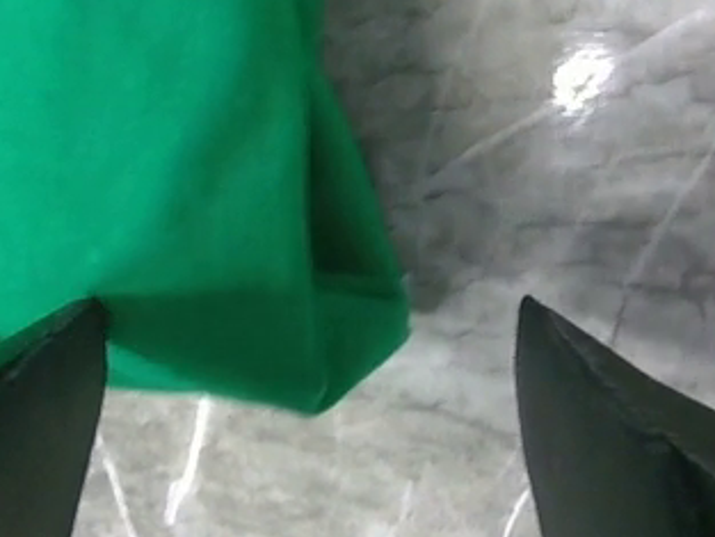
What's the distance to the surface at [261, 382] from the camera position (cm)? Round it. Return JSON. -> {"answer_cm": 15}
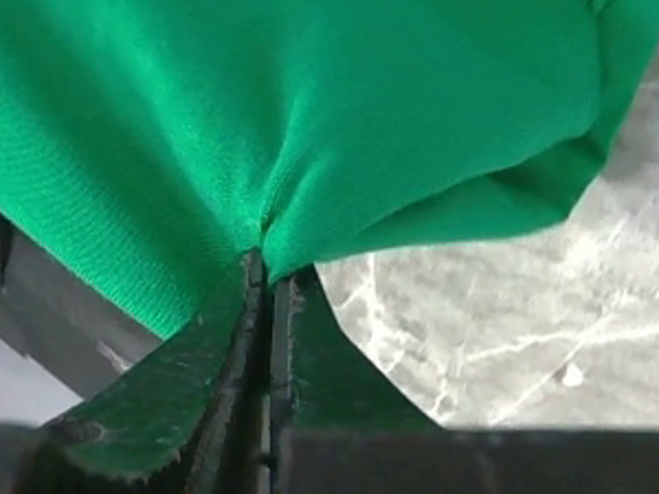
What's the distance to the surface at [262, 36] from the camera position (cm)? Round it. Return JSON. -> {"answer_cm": 17}
